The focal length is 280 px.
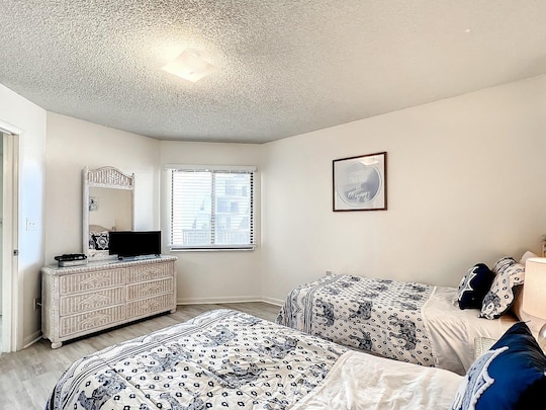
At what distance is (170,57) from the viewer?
2127 millimetres

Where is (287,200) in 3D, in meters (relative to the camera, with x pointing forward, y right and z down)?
(4.16, 0.22, -0.05)

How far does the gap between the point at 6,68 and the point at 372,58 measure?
2.85 meters

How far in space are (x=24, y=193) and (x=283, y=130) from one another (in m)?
2.94

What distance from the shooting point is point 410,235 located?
3110 mm

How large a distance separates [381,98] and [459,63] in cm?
74

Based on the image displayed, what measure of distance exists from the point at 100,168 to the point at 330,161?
9.53 ft

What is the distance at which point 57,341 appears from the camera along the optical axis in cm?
274

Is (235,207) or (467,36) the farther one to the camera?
(235,207)

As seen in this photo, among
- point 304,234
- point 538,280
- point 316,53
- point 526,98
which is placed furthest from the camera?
point 304,234

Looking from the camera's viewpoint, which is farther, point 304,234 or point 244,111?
point 304,234

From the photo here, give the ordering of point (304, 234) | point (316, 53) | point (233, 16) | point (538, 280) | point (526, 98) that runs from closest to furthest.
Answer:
1. point (538, 280)
2. point (233, 16)
3. point (316, 53)
4. point (526, 98)
5. point (304, 234)

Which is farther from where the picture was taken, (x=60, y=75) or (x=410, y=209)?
(x=410, y=209)

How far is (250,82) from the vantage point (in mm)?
2537

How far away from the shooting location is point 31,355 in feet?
8.49

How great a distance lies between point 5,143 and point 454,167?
4425mm

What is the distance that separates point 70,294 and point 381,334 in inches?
119

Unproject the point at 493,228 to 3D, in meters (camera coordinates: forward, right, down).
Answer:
(2.66, 2.09, 0.23)

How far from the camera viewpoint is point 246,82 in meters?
2.54

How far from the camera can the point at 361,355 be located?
1.40m

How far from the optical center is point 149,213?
13.4ft

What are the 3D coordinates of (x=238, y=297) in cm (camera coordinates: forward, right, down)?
(431, -54, 143)

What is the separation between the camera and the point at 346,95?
2813 mm
